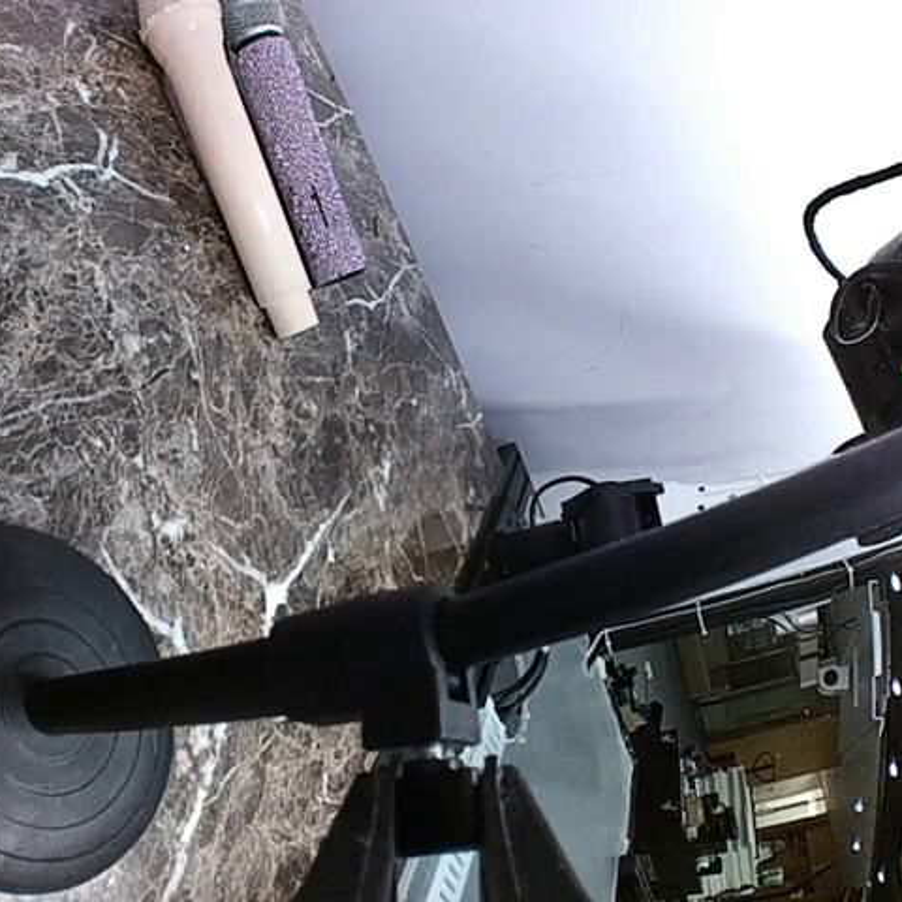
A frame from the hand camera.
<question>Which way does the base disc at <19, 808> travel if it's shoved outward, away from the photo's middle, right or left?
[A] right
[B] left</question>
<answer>[B]</answer>
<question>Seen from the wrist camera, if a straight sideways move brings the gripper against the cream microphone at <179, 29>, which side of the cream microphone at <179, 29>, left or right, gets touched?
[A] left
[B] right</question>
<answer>[B]</answer>
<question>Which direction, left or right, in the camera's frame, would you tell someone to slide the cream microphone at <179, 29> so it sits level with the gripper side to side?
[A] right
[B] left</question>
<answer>[A]</answer>
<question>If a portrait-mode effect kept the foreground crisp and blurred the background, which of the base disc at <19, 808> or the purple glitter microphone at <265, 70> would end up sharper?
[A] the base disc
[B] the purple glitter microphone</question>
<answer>[A]</answer>
